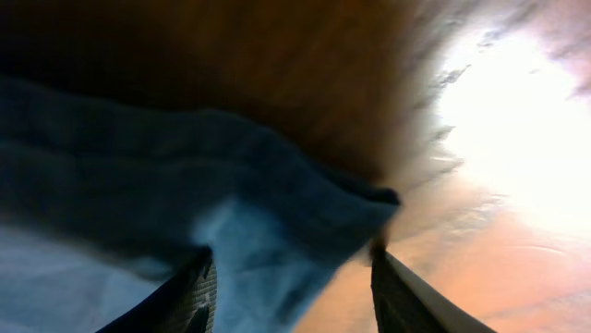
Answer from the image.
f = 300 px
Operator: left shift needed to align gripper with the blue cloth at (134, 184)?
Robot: Yes
